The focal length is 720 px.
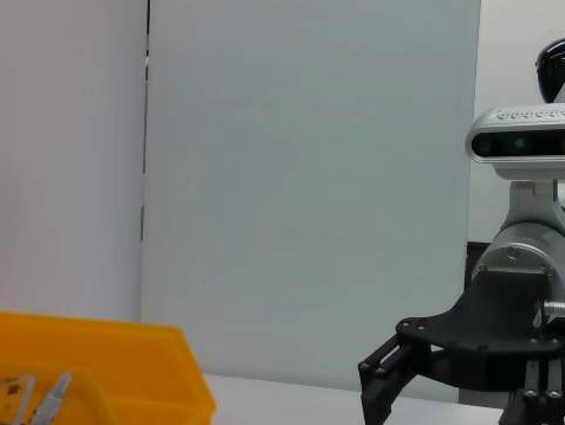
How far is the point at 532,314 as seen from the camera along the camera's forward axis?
1.251ft

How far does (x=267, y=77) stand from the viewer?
0.866m

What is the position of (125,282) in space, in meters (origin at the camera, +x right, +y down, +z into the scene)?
(-0.192, 0.086, 0.886)

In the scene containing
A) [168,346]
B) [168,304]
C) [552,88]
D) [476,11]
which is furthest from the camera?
[552,88]

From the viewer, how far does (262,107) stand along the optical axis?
0.869 meters

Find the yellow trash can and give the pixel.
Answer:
[99, 386]

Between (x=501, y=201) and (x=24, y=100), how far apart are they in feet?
7.711

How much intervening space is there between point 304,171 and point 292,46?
0.148 m

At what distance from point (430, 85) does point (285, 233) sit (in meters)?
0.242

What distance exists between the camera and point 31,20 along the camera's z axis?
0.676m

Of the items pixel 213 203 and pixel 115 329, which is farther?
pixel 213 203

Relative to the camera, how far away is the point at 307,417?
741 millimetres

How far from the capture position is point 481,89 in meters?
2.761

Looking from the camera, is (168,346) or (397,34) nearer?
(168,346)

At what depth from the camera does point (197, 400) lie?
0.572m

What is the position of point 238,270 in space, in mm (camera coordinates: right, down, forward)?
(-55, 71, 885)

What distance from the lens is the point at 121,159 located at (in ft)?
2.812

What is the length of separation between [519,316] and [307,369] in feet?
1.684
